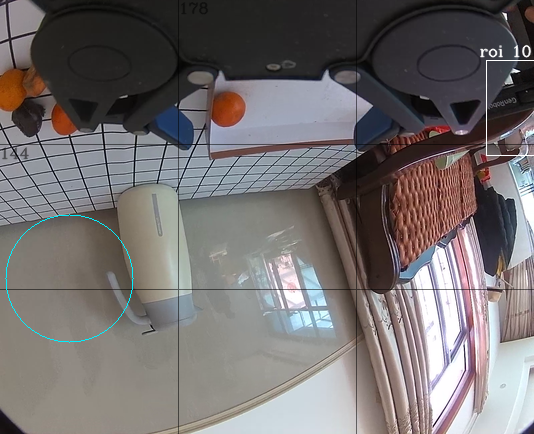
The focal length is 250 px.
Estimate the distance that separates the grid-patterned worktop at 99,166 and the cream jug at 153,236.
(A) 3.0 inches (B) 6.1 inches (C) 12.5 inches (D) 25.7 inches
(B)
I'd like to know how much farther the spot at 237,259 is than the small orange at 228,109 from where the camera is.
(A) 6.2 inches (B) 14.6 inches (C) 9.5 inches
(B)
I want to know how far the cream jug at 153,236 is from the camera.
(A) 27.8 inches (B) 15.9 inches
(B)
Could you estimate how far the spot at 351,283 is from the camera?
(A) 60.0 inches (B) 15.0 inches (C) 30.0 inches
(C)
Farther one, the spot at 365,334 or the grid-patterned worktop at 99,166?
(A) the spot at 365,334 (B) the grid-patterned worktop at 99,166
(A)
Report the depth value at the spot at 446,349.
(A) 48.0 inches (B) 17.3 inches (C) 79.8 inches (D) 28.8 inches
(A)
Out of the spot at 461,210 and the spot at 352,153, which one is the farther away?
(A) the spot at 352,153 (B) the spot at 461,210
(B)
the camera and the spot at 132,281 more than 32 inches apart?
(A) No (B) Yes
(A)
